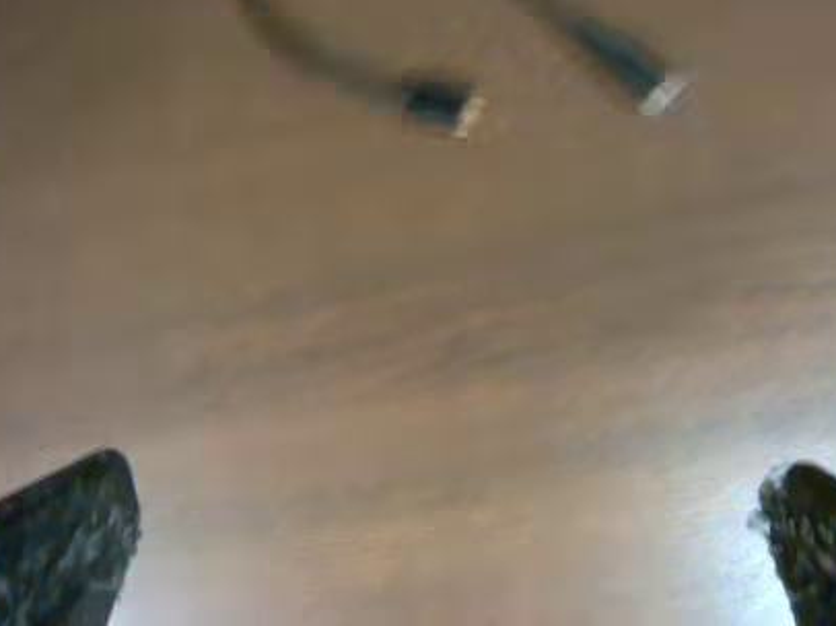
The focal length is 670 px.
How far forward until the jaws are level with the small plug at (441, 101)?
7.3 inches.
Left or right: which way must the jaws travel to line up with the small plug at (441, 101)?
Left.
